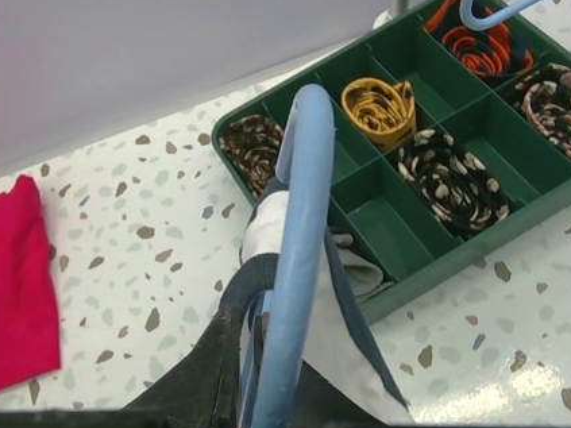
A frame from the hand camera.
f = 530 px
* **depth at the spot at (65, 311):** 54 centimeters
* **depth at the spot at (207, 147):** 61 centimeters
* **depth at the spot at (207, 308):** 51 centimeters
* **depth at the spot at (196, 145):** 62 centimeters
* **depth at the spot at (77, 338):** 52 centimeters
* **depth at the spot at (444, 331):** 47 centimeters
